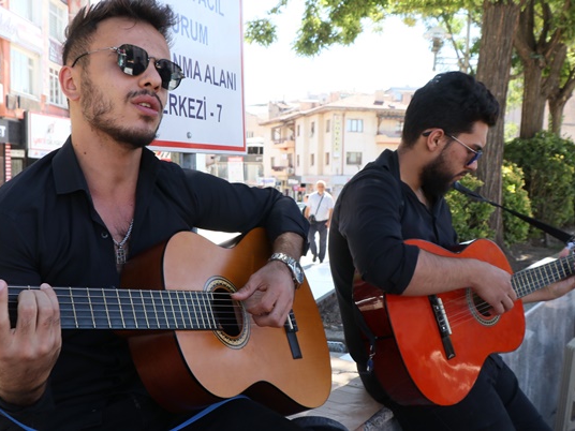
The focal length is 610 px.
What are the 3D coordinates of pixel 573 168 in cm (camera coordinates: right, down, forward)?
(564, -92, 1246)

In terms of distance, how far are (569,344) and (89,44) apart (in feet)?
12.2

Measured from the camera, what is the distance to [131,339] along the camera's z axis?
1.77m

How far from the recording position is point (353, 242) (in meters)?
2.42

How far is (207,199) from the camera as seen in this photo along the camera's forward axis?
7.68 feet

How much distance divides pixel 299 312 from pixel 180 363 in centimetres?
77

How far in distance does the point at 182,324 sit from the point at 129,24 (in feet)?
3.40

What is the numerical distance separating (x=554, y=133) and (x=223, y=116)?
39.7 feet

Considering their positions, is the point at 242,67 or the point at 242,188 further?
the point at 242,67

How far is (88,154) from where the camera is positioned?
1.96 metres

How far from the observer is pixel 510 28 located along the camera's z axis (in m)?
8.44

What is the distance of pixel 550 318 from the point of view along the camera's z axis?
4.64 metres

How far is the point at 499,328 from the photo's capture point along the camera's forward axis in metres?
2.78

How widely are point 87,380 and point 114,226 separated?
49 centimetres

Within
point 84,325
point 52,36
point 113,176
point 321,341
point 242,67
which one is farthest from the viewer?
point 52,36

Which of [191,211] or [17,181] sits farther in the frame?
[191,211]

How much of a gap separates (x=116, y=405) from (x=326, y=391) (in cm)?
84

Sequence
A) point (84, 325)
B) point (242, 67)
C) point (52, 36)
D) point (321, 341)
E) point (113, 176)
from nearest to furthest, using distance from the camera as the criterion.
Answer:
point (84, 325) < point (113, 176) < point (321, 341) < point (242, 67) < point (52, 36)

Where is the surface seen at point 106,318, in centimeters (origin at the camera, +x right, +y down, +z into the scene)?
(-48, 28, 159)

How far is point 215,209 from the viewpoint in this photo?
237 centimetres

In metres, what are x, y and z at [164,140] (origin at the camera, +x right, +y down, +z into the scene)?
(-0.55, -0.33, 2.68)

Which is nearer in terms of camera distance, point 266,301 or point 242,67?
point 266,301

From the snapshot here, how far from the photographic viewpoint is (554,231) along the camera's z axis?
3.73 metres
